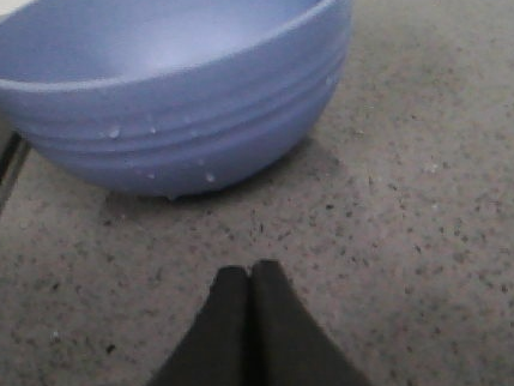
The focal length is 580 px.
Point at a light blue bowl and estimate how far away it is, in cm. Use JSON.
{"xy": [168, 74], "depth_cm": 16.6}
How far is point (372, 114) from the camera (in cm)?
26.7
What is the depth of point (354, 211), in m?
0.211
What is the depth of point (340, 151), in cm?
24.6
